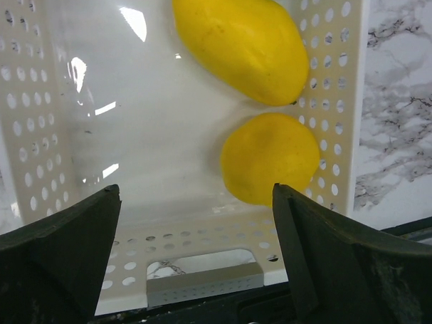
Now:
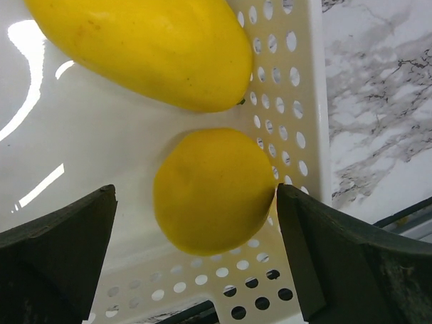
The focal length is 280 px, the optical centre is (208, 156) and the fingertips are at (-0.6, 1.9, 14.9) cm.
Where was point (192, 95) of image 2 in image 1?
[267, 87]
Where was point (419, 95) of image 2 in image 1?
[425, 127]
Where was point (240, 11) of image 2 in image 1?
[304, 39]
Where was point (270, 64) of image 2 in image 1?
[322, 76]
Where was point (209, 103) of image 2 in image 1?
[276, 96]
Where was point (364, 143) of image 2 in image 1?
[377, 158]
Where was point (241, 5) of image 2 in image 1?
[306, 35]
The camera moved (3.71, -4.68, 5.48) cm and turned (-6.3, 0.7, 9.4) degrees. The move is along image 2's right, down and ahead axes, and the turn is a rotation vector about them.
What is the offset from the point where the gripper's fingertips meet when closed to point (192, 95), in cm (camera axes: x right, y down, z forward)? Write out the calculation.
Same point in image 1: (267, 87)
Lens distortion: small
Corrected for the turn = (267, 87) rotated by (6.3, -0.7, -9.4) degrees = (250, 45)
Parallax in x = 250 − 192 = 58 px
Pixels from centre = 250 − 208 = 42 px
Depth = (focal length × move right − pixels from centre × move ahead) / parallax = (280 × 3.71 − 42 × 5.48) / 58 = (1038.8 − 230.16) / 58 = 808.64 / 58 = 13.9 cm
Right of the camera = (x − centre x) × depth / focal length = (192 − 208) × 13.9 / 280 = -0.8 cm
Down from the camera = (y − centre y) × depth / focal length = (95 − 156) × 13.9 / 280 = -3.0 cm
Offset = (right, down, depth) − fingertips = (-0.8, -3.0, 13.9) − (-0.6, 1.9, 14.9) = (-0.2, -4.9, -1.0) cm
If I closed now, would that point be between the fingertips? no
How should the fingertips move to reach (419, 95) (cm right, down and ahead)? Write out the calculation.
Same point in image 1: (425, 127)
Lens distortion: small
Corrected for the turn = (425, 127) rotated by (6.3, -0.7, -9.4) degrees = (415, 60)
Parallax in y = 60 − 95 = -35 px
Pixels from centre = 60 − 156 = -96 px
Depth = (focal length × move down − pixels from centre × move ahead) / parallax = (280 × (-4.68) − (-96) × 5.48) / (-35) = (-1310.4 − (-526.08)) / (-35) = -784.32 / (-35) = 22.4 cm
Right of the camera ≈ 17.2 cm
Down from the camera ≈ -5.0 cm
Offset = (right, down, depth) − fingertips = (17.2, -5.0, 22.4) − (-0.6, 1.9, 14.9) = (17.8, -6.9, 7.5) cm
If I closed now, would that point be between the fingertips? no
